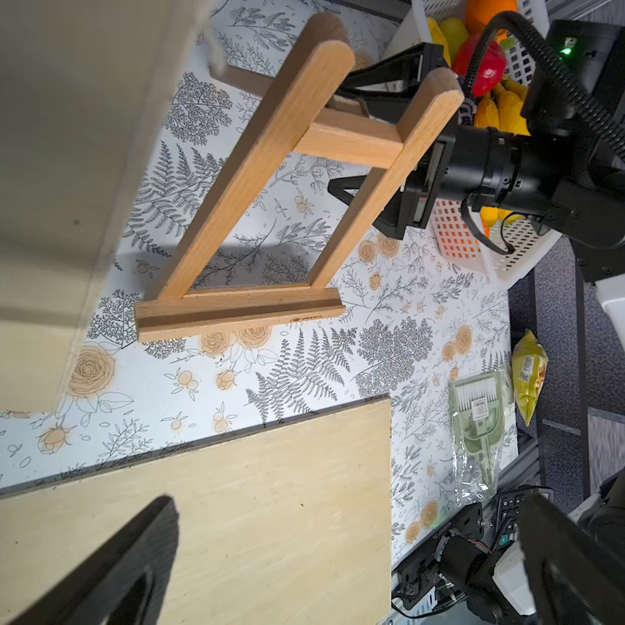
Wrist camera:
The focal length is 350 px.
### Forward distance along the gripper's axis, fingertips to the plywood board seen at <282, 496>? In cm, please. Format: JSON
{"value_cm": 20.5}

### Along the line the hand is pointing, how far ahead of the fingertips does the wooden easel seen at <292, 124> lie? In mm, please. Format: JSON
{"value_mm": 120}

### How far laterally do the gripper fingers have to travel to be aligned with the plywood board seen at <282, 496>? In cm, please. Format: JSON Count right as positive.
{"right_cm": -7.1}

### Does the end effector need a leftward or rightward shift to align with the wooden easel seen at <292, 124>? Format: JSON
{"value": "left"}

